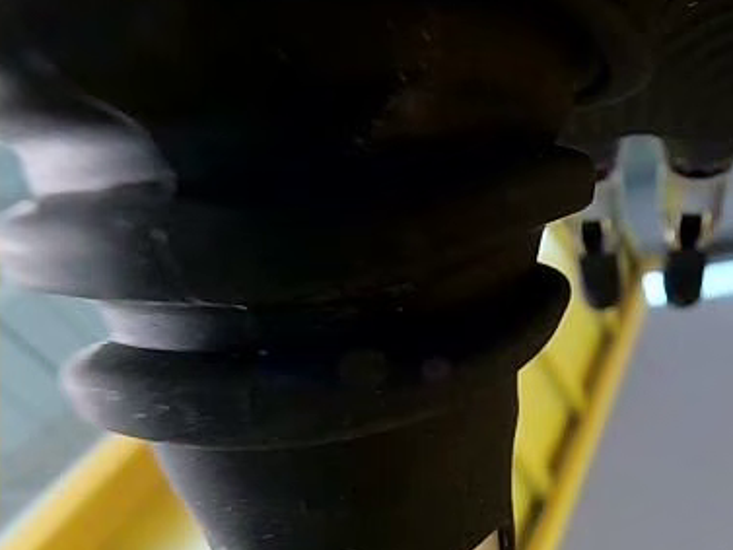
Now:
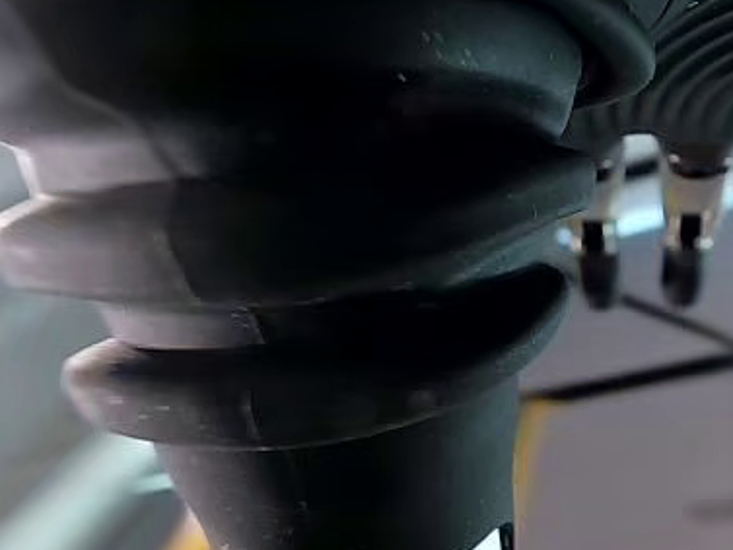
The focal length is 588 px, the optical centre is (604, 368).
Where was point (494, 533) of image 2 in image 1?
on the gripper
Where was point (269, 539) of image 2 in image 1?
on the gripper
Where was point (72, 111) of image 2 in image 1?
on the gripper
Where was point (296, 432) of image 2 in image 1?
on the gripper
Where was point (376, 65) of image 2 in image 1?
on the gripper
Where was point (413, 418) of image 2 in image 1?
on the gripper
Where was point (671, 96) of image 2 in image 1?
on the gripper
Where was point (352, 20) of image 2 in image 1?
on the gripper
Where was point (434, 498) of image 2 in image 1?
on the gripper
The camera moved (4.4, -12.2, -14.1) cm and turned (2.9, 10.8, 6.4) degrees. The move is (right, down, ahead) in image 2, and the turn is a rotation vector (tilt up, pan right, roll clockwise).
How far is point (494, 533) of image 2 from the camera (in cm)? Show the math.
In image 1: it moves with the camera, so can't triangulate
Depth ≈ 7.5 cm
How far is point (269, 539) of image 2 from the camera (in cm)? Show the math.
In image 1: it moves with the camera, so can't triangulate
Depth ≈ 6.4 cm
